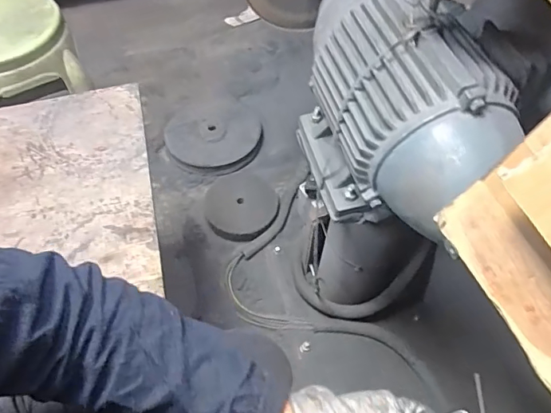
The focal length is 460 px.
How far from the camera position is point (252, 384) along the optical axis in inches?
14.76

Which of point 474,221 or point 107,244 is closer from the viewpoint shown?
point 474,221

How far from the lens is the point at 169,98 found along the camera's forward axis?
1.499 m

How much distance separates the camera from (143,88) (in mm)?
1531

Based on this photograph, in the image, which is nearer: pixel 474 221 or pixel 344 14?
pixel 474 221

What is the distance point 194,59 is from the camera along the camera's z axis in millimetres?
1615

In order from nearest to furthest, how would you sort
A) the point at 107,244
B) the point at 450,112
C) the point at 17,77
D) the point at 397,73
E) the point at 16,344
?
the point at 16,344, the point at 450,112, the point at 397,73, the point at 107,244, the point at 17,77

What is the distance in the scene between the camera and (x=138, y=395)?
368mm

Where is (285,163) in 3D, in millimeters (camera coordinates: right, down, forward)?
(29, -127, 1342)

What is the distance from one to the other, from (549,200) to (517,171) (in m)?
0.029

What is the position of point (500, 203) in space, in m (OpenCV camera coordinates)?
(0.178, -0.002, 0.379)

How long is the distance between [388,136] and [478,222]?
0.166m

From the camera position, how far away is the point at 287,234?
1198 millimetres

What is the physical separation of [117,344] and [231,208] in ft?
2.806

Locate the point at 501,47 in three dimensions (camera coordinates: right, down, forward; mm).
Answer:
(289, -205, 612)

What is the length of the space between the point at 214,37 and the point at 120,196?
123.2 cm

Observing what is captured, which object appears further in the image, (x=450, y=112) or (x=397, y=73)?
(x=397, y=73)

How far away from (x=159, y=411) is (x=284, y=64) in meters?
1.372

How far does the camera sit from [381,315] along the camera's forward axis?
1.079 m

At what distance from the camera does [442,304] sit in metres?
1.040

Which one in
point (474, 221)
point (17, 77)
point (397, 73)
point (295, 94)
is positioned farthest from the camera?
point (295, 94)

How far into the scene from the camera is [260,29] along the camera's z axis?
175.6 cm

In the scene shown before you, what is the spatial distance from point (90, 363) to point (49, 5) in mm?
975
